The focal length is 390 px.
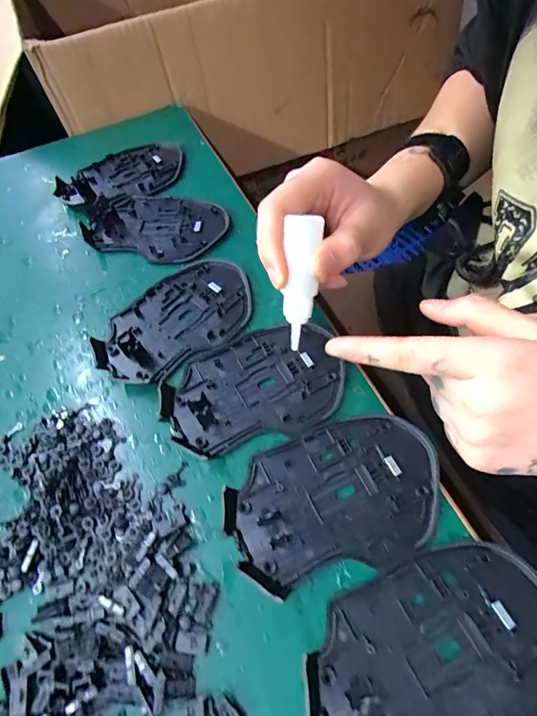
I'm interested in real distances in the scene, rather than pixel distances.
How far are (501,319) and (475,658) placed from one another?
0.162 m

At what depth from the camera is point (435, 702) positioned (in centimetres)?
16.3

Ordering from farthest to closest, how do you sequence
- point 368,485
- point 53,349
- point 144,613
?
point 53,349
point 368,485
point 144,613

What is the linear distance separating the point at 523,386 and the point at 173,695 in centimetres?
20.9

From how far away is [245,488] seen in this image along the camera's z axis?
210mm

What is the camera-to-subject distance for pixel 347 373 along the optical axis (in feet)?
0.796

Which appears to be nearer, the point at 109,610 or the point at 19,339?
the point at 109,610

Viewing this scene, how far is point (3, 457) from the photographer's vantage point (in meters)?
0.229

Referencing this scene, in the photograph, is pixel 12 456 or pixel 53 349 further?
pixel 53 349

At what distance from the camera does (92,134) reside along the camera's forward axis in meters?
0.394

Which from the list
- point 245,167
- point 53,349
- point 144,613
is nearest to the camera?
point 144,613

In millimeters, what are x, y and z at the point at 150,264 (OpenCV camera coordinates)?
(-91, -72, 299)

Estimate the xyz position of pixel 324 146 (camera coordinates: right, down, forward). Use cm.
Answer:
(7.7, -29.0, 52.9)

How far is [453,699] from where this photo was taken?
164 millimetres

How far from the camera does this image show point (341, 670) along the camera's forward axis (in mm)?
171

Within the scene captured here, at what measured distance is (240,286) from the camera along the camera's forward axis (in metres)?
0.280

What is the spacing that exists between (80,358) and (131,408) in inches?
2.24

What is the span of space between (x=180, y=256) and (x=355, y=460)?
0.199m

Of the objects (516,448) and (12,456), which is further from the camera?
(12,456)

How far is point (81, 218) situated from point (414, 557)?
1.118 ft

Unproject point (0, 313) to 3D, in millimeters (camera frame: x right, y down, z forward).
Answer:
(-198, -33, 287)

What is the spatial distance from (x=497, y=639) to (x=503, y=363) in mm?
123

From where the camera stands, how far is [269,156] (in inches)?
19.99
